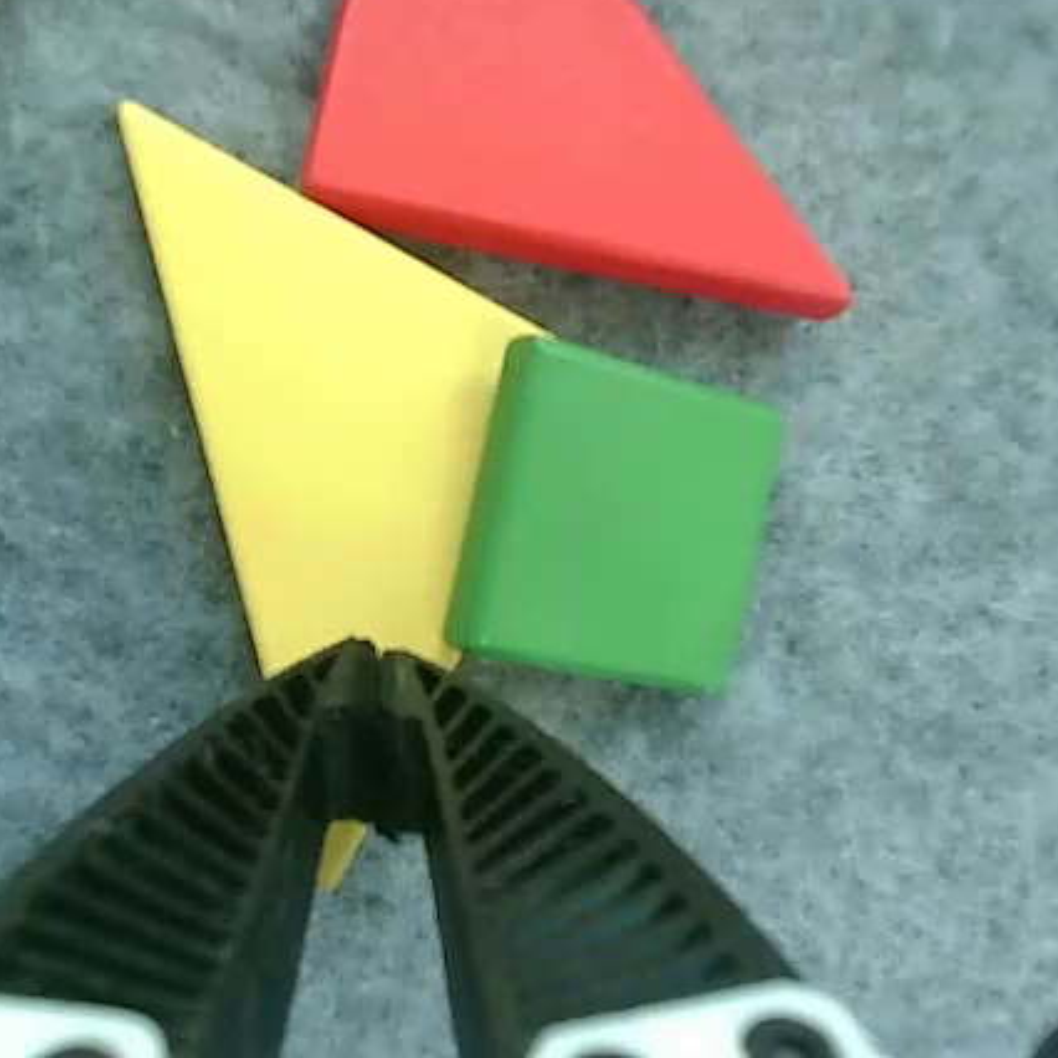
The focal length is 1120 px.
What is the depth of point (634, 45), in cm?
13.8
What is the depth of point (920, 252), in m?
0.146
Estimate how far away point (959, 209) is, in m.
0.147
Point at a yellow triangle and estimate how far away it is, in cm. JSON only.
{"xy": [326, 413], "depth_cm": 12.8}
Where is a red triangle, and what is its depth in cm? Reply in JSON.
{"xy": [522, 75], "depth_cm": 13.6}
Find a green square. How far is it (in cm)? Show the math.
Location: (619, 517)
Endpoints: (584, 675), (649, 371)
Apparent span = sqrt((649 - 584)^2 + (675 - 371)^2) = 311 px
Actual span ≈ 3.4 cm
Distance from the camera = focal length * actual span / apparent span = 1120 * 3.4 / 311 = 12.2 cm
